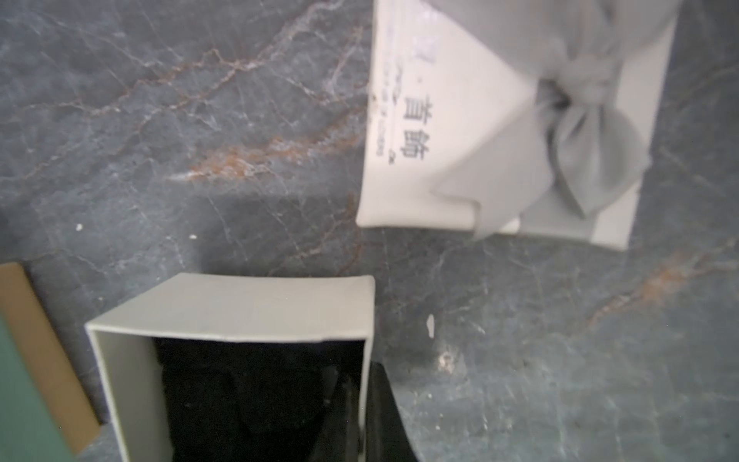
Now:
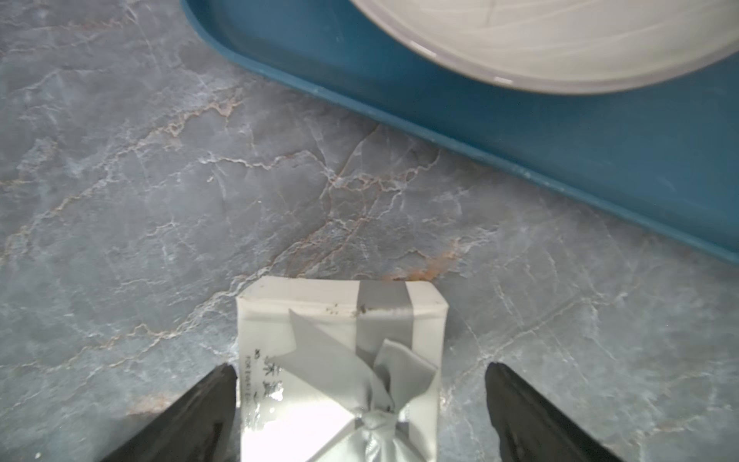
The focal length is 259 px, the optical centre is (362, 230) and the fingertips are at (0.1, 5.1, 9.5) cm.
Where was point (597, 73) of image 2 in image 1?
out of view
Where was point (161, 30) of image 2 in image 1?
out of view
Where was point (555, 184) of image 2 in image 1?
out of view
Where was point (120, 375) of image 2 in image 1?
[182, 121]
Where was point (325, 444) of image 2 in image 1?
[493, 128]
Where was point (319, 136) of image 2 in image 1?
out of view
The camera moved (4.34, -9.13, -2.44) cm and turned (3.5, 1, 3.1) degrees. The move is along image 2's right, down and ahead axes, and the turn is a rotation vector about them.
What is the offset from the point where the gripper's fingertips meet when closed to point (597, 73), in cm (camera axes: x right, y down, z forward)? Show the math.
In image 1: out of view, so can't triangulate
Depth: about 7.9 cm
Right of the camera: about 7.2 cm
Down from the camera: about -4.5 cm
From the fingertips = (right, down, depth) - fingertips = (7.2, -4.5, 7.9) - (0.1, 5.1, 9.5) = (7.1, -9.6, -1.6) cm
Between the fingers? no
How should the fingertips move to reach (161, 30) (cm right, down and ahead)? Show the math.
In image 1: out of view, so can't triangulate
Depth: about 10.7 cm
Right of the camera: about -8.3 cm
Down from the camera: about -7.7 cm
From the fingertips = (right, down, depth) - fingertips = (-8.3, -7.7, 10.7) - (0.1, 5.1, 9.5) = (-8.4, -12.8, 1.2) cm
Between the fingers? no
